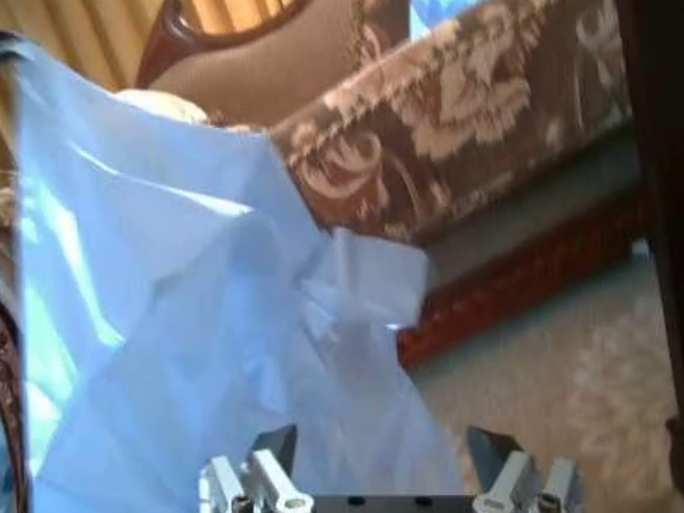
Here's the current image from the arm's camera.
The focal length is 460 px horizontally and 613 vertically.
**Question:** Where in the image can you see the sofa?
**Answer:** [492, 130]

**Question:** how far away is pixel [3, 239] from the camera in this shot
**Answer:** 32 in

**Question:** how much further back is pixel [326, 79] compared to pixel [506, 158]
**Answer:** 32 in

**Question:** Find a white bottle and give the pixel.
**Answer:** The camera can't see the white bottle from here.

